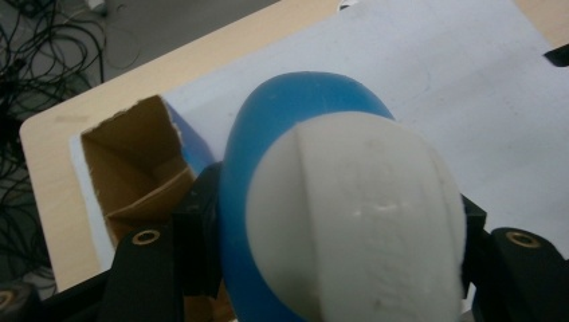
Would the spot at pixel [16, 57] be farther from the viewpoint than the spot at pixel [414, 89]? yes
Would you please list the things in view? Blue and white rounded object, open cardboard box, white sheet, wooden table, black cables, black gripper
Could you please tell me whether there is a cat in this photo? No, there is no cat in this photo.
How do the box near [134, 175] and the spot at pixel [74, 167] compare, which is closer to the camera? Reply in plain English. The box near [134, 175] sits closer.
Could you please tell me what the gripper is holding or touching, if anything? The gripper is holding a rounded blue and white object.
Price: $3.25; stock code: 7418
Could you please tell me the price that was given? The price given is $3.25.
